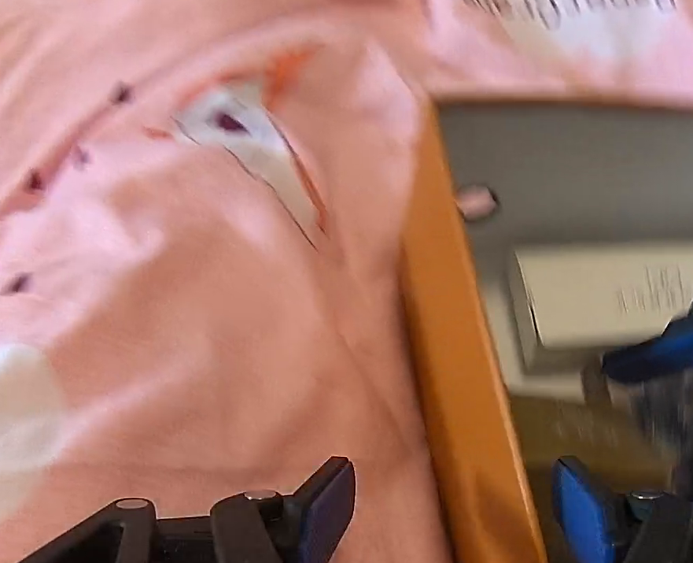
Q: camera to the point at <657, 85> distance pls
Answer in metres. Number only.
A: 0.371
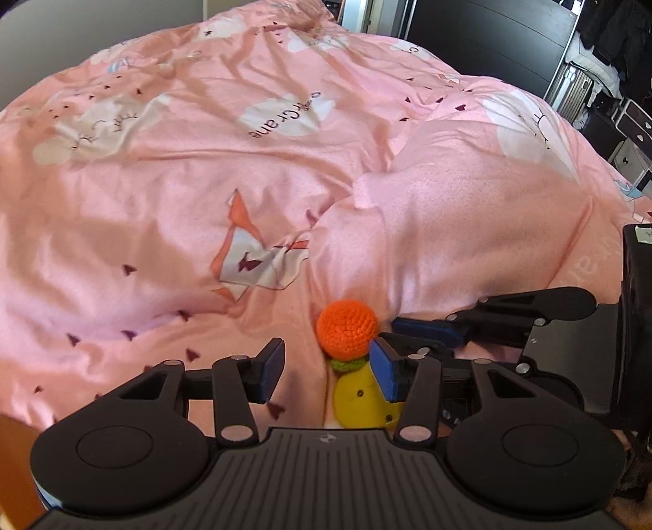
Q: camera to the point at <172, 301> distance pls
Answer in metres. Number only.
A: 0.220
